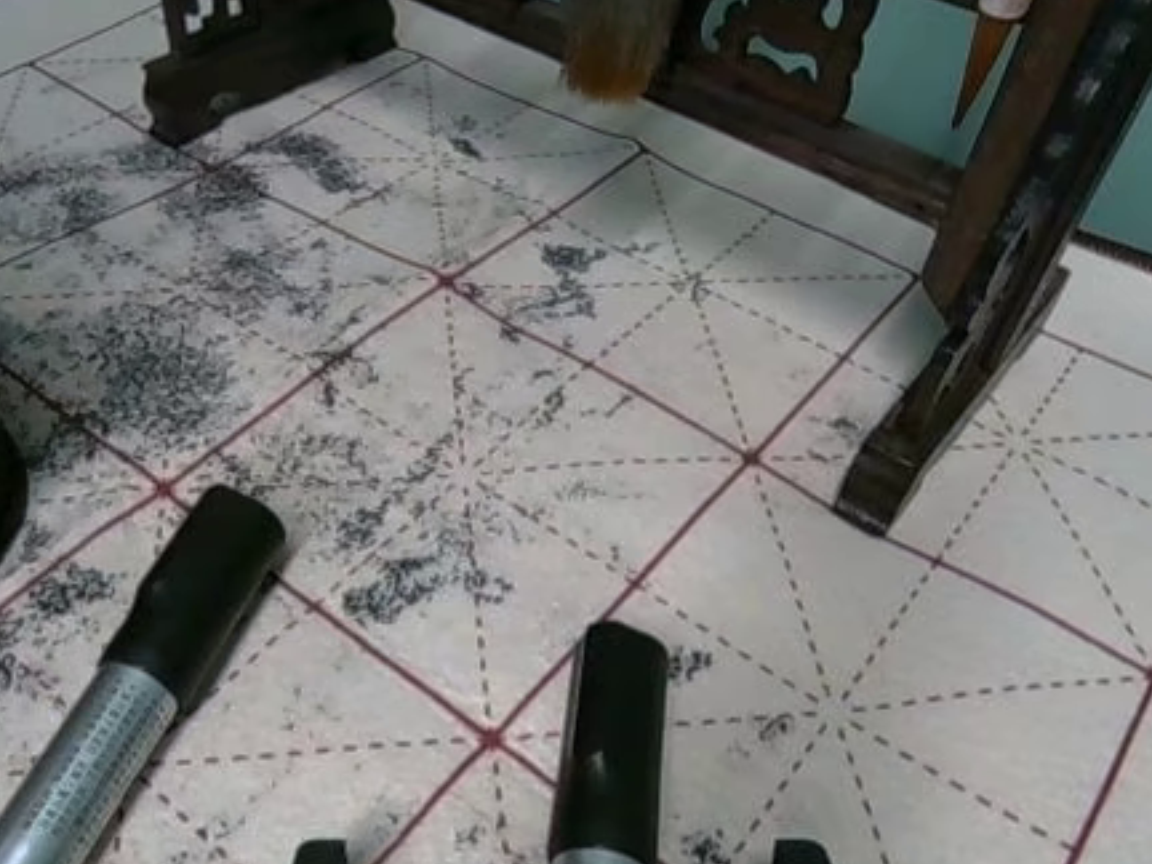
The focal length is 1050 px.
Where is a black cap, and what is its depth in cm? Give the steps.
Location: (614, 729)
Endpoints: (565, 738), (663, 749)
Span in pixels = √((663 − 565)² + (749 − 738)²) = 99 px
Physical span ≈ 1.8 cm
Depth = focal length × physical span ÷ span in pixels = 1050 × 1.8 ÷ 99 = 19.1 cm
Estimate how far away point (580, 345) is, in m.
0.28
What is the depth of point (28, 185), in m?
0.32
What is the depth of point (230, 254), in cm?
30.5
